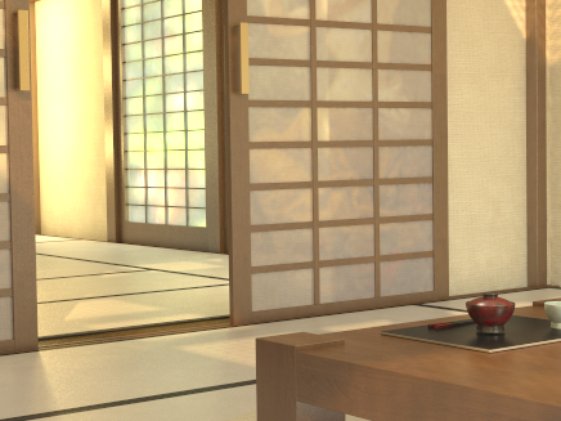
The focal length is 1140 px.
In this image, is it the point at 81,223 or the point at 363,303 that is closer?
the point at 363,303

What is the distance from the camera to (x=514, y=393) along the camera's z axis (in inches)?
74.0

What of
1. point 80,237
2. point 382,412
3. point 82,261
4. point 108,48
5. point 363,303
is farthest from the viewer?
point 80,237

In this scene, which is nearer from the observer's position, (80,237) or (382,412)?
(382,412)

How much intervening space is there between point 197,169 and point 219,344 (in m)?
4.46

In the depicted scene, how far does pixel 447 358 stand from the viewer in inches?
86.2

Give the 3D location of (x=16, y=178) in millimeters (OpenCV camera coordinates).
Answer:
(-997, -122, 4238)

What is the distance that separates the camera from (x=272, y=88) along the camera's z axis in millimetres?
5010

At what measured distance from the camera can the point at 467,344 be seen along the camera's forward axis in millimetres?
2306

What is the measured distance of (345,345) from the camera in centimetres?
234

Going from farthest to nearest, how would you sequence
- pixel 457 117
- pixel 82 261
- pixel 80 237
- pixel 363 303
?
pixel 80 237 → pixel 82 261 → pixel 457 117 → pixel 363 303

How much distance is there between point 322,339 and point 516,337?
1.29 ft

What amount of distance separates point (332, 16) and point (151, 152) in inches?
169

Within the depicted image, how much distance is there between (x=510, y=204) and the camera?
616 cm

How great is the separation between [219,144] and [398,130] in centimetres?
312

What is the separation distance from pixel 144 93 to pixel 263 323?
475 centimetres

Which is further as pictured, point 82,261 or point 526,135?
point 82,261

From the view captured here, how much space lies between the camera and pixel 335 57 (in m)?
5.23

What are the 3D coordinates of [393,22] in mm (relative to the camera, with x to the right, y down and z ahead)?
(525, -884, 5455)

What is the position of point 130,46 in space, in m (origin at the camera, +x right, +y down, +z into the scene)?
(-1.25, -1.37, 9.46)

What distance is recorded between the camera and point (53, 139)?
34.6 ft

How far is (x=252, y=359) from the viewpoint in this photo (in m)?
4.07

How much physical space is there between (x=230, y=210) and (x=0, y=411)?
6.04 ft
